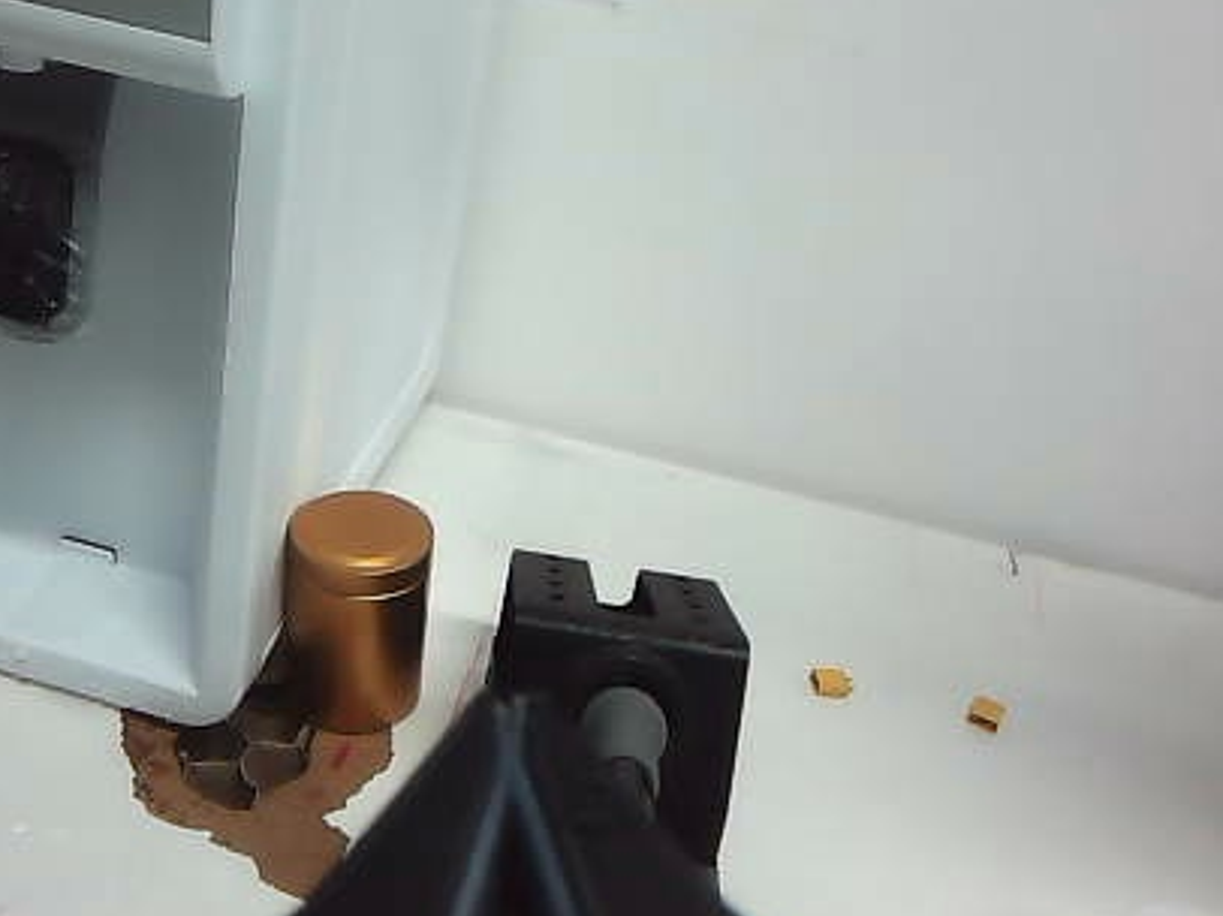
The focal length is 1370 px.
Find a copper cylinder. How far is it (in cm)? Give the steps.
Position in the image: (356, 543)
Edge pixels: (347, 733), (362, 493)
Apparent size = sqrt((362 - 347)**2 + (733 - 493)**2) = 240 px
Actual size ~ 7.7 cm
Distance from the camera = focal length * actual size / apparent size = 1370 * 7.7 / 240 = 44.0 cm
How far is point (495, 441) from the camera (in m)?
0.622
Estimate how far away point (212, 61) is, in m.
0.319
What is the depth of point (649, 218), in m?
0.592
